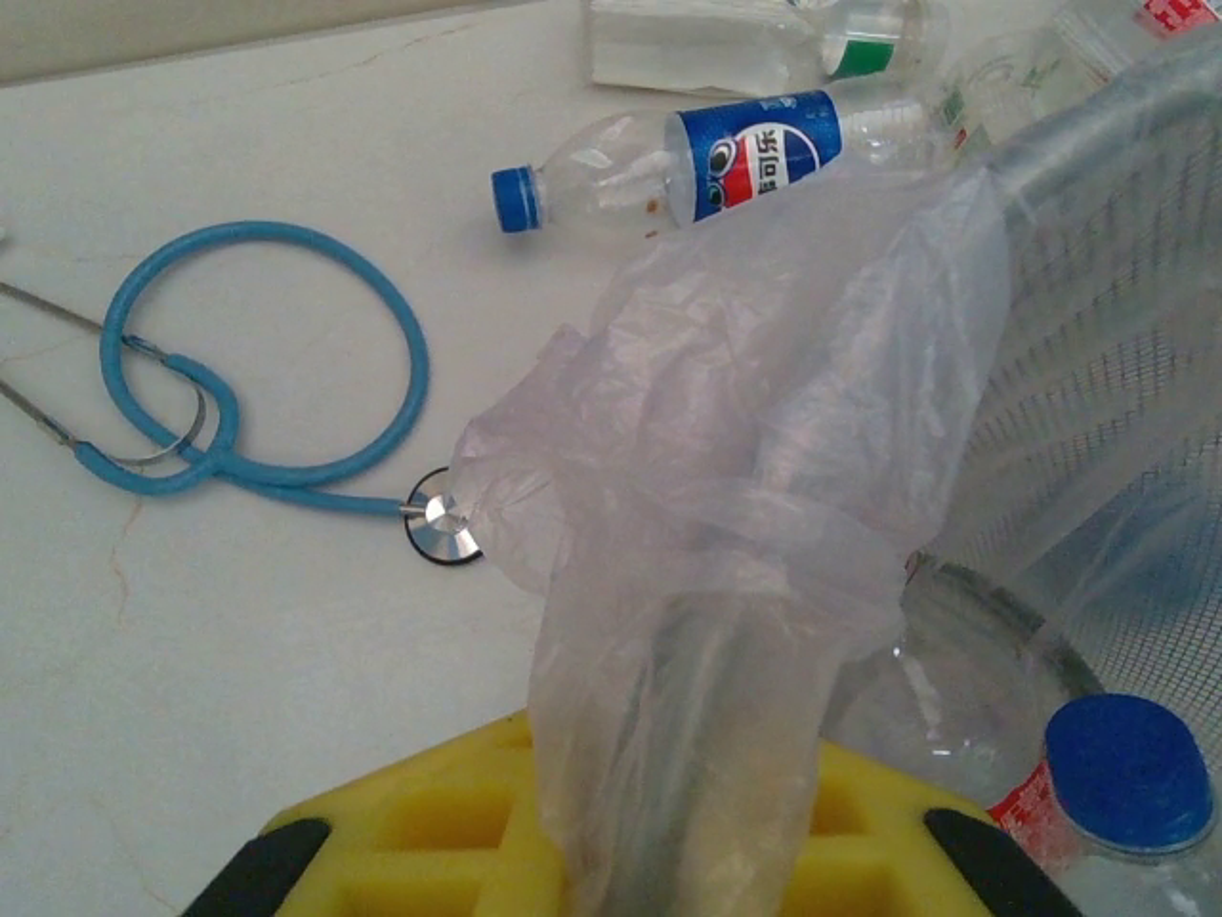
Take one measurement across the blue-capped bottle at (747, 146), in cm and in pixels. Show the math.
Actual size ≈ 22.9 cm
Edges: (497, 209), (925, 103)
Size in pixels = √((925 - 497)² + (209 - 103)²) = 441 px
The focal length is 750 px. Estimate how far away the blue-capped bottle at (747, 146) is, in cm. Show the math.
Distance from the camera = focal length × actual size / size in pixels = 750 × 22.9 / 441 = 38.9 cm
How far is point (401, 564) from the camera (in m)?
0.342
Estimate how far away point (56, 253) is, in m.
0.380
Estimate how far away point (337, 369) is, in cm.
37.0
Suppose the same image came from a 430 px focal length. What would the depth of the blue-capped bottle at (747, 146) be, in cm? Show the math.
Distance from the camera = focal length × actual size / size in pixels = 430 × 22.9 / 441 = 22.3 cm
